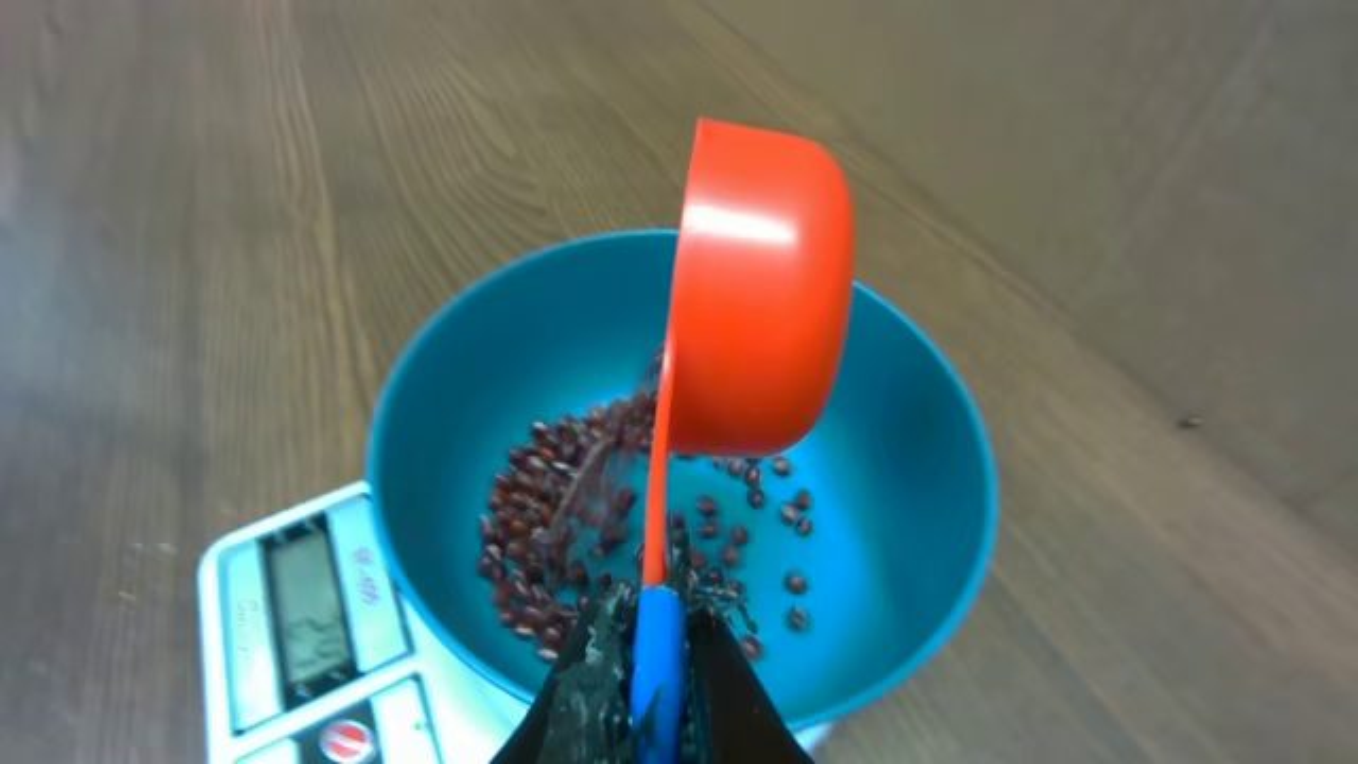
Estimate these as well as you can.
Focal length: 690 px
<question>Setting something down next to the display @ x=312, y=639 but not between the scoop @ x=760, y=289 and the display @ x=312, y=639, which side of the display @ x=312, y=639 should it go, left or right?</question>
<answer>Left</answer>
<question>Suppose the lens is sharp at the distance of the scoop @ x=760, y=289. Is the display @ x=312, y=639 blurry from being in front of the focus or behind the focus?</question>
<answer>Behind the focus</answer>
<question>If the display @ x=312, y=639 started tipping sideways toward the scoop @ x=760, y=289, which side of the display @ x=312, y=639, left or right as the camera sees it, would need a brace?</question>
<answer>Right</answer>
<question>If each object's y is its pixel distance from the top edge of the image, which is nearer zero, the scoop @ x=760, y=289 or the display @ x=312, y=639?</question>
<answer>The scoop</answer>
